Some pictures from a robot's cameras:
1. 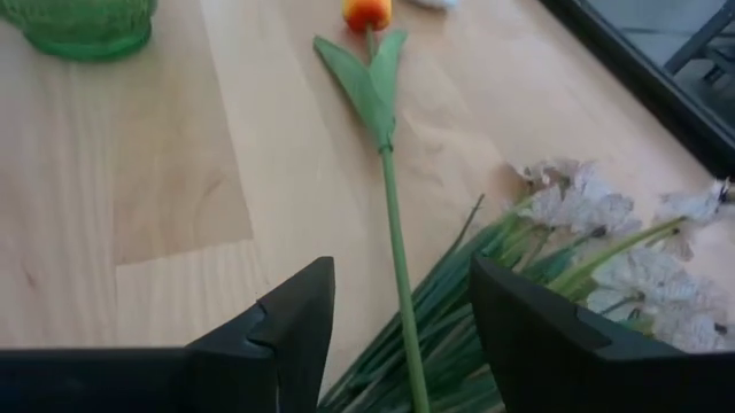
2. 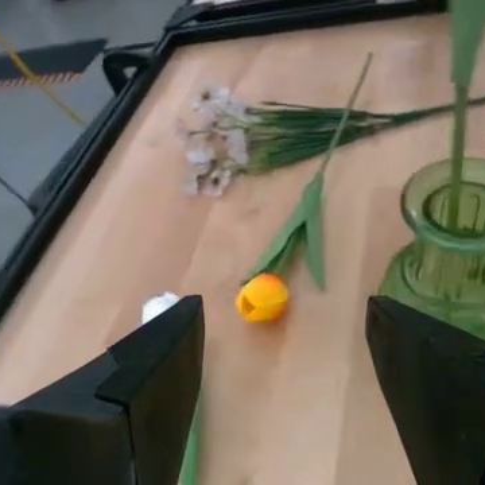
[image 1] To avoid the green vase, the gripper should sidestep right.
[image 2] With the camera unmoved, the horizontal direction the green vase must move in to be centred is left.
